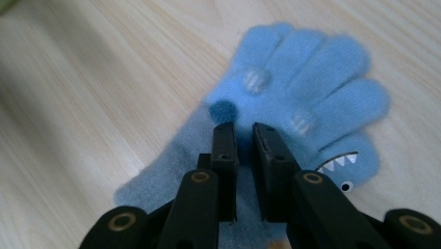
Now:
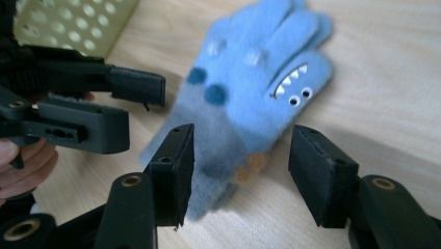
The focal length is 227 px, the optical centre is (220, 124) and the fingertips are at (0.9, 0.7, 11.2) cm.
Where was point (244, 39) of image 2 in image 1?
[295, 88]
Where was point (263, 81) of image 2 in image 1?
[303, 155]
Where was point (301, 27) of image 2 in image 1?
[365, 103]
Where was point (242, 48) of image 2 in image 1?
[290, 98]
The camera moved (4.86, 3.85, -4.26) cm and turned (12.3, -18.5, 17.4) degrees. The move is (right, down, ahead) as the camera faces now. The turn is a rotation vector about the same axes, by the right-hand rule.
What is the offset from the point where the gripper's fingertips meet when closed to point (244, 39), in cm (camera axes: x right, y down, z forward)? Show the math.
In image 1: (295, 88)
Lens distortion: small
Corrected for the turn = (295, 88) rotated by (-12.3, 18.5, -17.4) degrees = (376, 99)
Shift in x = 376 - 244 = 132 px
Pixels from centre = 376 - 220 = 156 px
Depth = (focal length * move right - pixels from centre * move ahead) / shift = (227 * 4.86 - 156 * (-4.26)) / 132 = (1103.22 - (-664.56)) / 132 = 1767.78 / 132 = 13.4 cm
Right of the camera = (x - centre x) * depth / focal length = (244 - 220) * 13.4 / 227 = 1.4 cm
Down from the camera = (y - centre y) * depth / focal length = (39 - 124) * 13.4 / 227 = -5.0 cm
From the fingertips = (right, down, depth) - fingertips = (1.4, -5.0, 13.4) - (0.9, 0.7, 11.2) = (0.5, -5.7, 2.2) cm
Would the fingertips close on that exact spot? no
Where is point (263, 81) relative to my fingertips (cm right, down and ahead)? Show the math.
In image 1: (303, 155)
Lens distortion: small
Corrected for the turn = (303, 155) rotated by (-12.3, 18.5, -17.4) degrees = (423, 172)
Shift in x = 423 - 263 = 160 px
Pixels from centre = 423 - 220 = 203 px
Depth = (focal length * move right - pixels from centre * move ahead) / shift = (227 * 4.86 - 203 * (-4.26)) / 160 = (1103.22 - (-864.78)) / 160 = 1968 / 160 = 12.3 cm
Right of the camera = (x - centre x) * depth / focal length = (263 - 220) * 12.3 / 227 = 2.3 cm
Down from the camera = (y - centre y) * depth / focal length = (81 - 124) * 12.3 / 227 = -2.3 cm
From the fingertips = (right, down, depth) - fingertips = (2.3, -2.3, 12.3) - (0.9, 0.7, 11.2) = (1.4, -3.0, 1.1) cm
Would the fingertips close on that exact spot? no
